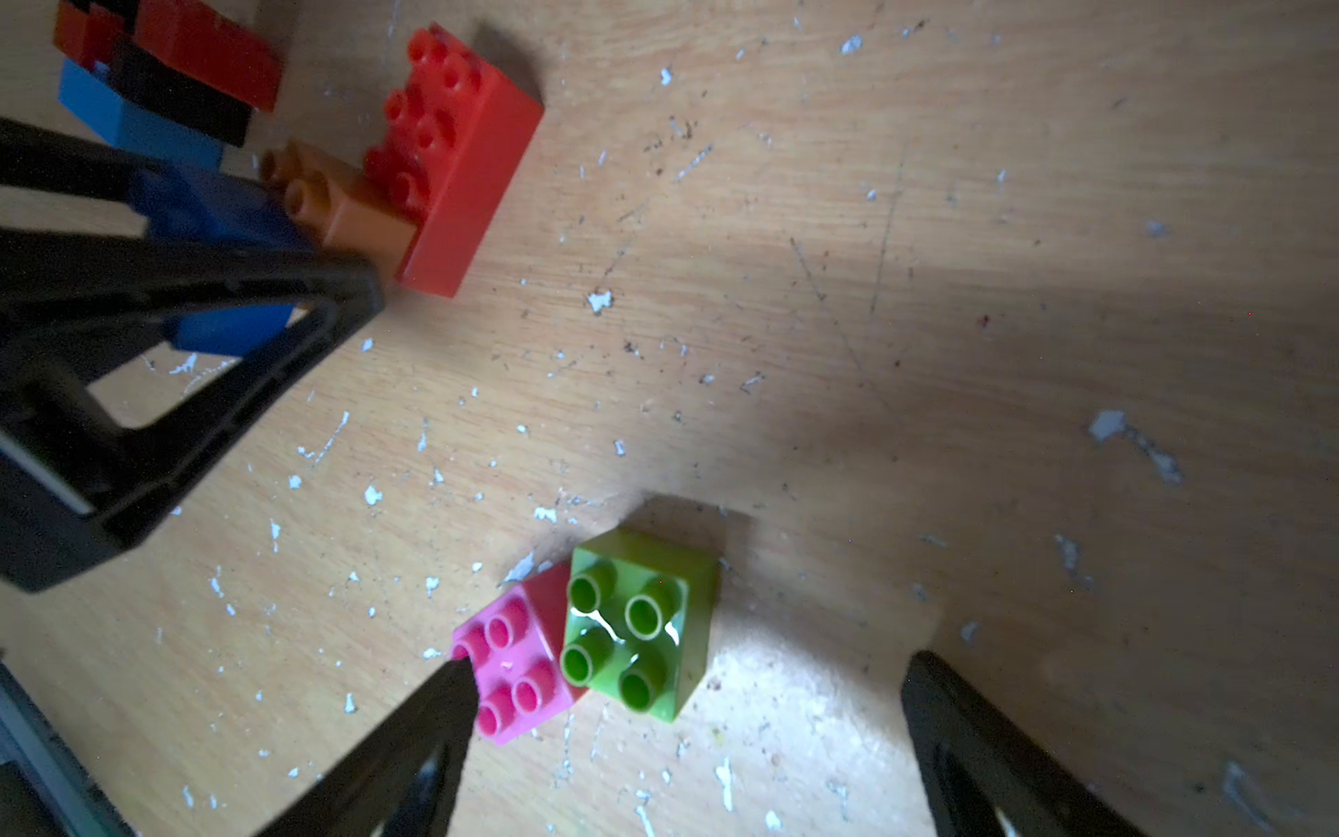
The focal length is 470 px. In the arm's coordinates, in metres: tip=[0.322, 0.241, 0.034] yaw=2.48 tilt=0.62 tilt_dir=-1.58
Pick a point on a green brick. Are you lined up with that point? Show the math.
Green brick: at (641, 622)
Spot straight below the gripper: (700, 653)
Error right in the image ~ -0.010 m
Error up in the image ~ 0.008 m
Image right, in the arm's axes = (cos(yaw), sin(yaw)) = (cos(2.48), sin(2.48)) = (-0.789, 0.614)
Image up, in the arm's axes = (-sin(yaw), cos(yaw)) = (-0.614, -0.789)
Move = error right * image right + error up * image up = -0.010 * (-0.789, 0.614) + 0.008 * (-0.614, -0.789) = (0.003, -0.012) m
Goal = tip + move = (0.322, 0.241) + (0.003, -0.012) = (0.325, 0.229) m
Length of the move = sqrt(0.003**2 + (-0.012)**2) = 0.012 m
Lined up (within 0.02 m)? 0.012 < 0.02, so yes
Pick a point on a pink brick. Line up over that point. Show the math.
Pink brick: at (510, 671)
Spot straight below the gripper: (700, 653)
Error right in the image ~ -0.051 m
Error up in the image ~ -0.012 m
Image right, in the arm's axes = (cos(yaw), sin(yaw)) = (cos(2.48), sin(2.48)) = (-0.789, 0.614)
Image up, in the arm's axes = (-sin(yaw), cos(yaw)) = (-0.614, -0.789)
Move = error right * image right + error up * image up = -0.051 * (-0.789, 0.614) + (-0.012) * (-0.614, -0.789) = (0.048, -0.022) m
Goal = tip + move = (0.322, 0.241) + (0.048, -0.022) = (0.370, 0.219) m
Length of the move = sqrt(0.048**2 + (-0.022)**2) = 0.053 m
Lined up before moving (within 0.02 m)? 0.053 >= 0.02, so no
